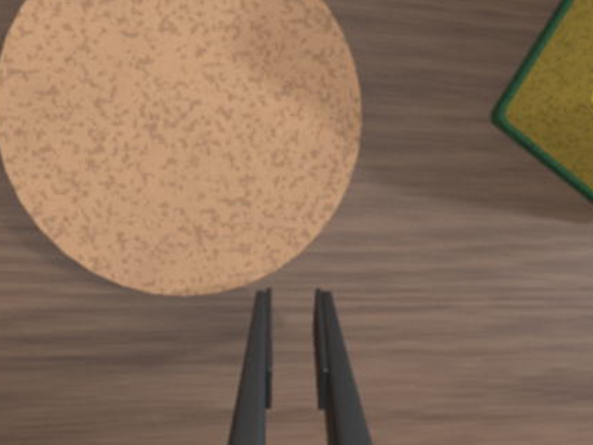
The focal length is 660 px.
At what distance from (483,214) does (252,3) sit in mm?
82

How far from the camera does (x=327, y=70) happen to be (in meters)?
0.163

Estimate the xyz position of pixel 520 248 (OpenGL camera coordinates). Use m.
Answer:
(0.061, -0.007, -0.186)

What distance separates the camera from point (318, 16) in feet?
0.530

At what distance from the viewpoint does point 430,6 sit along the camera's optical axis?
0.175 meters

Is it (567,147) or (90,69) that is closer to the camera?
(90,69)

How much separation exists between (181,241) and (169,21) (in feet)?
0.167

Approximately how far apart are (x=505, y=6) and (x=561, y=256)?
2.76 inches

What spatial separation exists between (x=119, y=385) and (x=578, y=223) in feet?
0.431

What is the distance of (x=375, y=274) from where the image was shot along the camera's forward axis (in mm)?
174

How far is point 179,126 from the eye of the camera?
0.153 meters

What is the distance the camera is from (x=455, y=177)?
17.9 centimetres

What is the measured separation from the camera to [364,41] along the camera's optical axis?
170 millimetres

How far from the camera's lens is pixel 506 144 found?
0.601 feet

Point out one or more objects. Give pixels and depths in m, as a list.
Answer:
- coaster (178, 122): 0.153 m

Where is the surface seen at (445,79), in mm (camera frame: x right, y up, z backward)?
(39, 38, -177)
